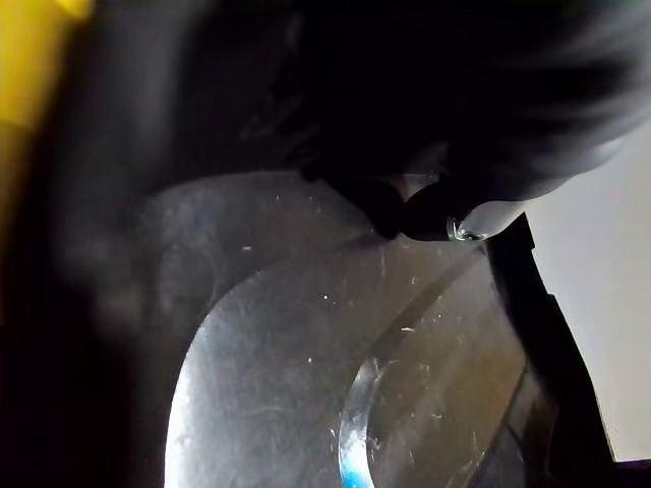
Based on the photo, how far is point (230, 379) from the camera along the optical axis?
9.7cm

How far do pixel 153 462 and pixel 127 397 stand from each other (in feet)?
0.065

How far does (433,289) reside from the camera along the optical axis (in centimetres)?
11.9

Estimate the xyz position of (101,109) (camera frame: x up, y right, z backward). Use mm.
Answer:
(39, -62, -83)

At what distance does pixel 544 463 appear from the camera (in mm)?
114

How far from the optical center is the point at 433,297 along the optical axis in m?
0.117

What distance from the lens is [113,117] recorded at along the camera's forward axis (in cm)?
8.5

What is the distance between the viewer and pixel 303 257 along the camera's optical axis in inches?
3.69

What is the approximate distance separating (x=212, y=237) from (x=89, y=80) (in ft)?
0.169

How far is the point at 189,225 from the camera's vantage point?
104mm

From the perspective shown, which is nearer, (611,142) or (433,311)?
(611,142)

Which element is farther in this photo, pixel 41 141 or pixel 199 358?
pixel 199 358

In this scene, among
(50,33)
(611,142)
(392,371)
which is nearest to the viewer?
(50,33)

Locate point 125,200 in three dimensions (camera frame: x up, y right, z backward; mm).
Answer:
(16, -62, -93)

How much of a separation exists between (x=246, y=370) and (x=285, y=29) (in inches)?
3.48

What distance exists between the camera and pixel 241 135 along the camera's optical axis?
104 millimetres

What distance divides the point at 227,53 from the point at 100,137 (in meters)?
0.062

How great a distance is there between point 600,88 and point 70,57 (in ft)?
0.387

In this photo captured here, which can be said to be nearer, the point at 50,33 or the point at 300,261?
the point at 50,33

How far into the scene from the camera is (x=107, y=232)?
91 millimetres

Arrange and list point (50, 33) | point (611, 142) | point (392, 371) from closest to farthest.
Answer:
point (50, 33), point (611, 142), point (392, 371)

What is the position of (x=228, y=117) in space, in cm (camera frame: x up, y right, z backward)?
(4.4, -3.3, -9.9)

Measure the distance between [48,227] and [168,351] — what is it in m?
0.048
